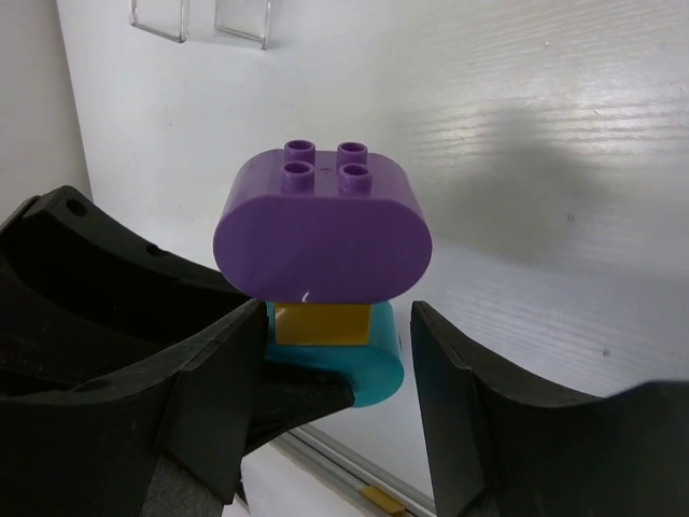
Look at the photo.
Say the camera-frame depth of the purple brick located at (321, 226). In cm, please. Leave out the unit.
11.2
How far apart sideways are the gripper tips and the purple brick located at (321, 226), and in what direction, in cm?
left 0.3
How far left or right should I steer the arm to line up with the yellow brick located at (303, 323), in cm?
left 1.1
